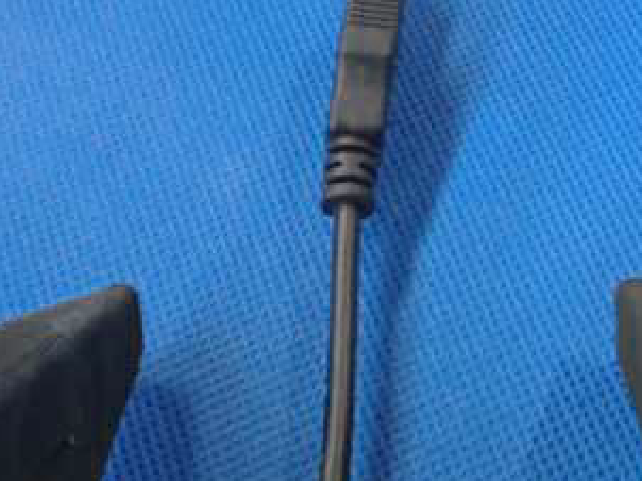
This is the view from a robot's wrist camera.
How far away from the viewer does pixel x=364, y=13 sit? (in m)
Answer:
about 0.180 metres
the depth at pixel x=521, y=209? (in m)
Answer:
about 0.187 metres
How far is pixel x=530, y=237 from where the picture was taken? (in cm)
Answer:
about 18.4 centimetres
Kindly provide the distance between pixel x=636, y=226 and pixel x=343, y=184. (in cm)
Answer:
about 4.3 centimetres
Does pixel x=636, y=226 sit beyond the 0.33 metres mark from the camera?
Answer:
no
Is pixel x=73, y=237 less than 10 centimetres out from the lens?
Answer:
no
